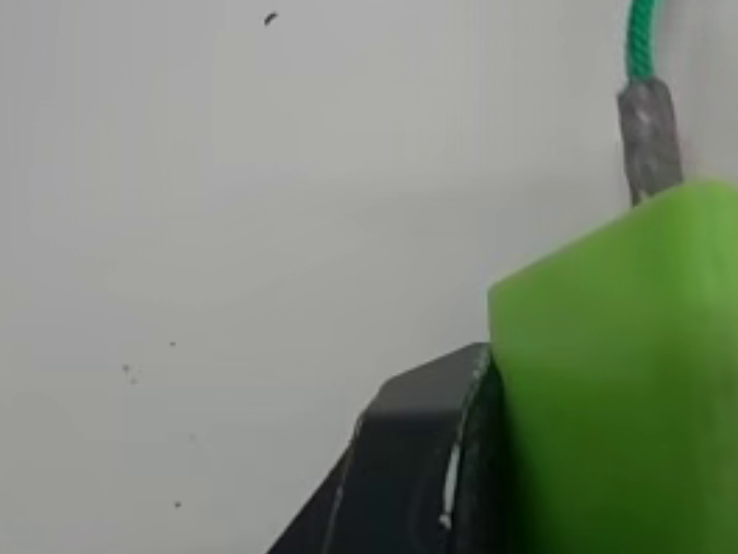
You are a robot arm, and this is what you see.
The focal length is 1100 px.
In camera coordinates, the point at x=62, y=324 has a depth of 4.6 in.
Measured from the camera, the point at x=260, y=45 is 4.7 in away.
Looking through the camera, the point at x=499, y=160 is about 4.3 in away.
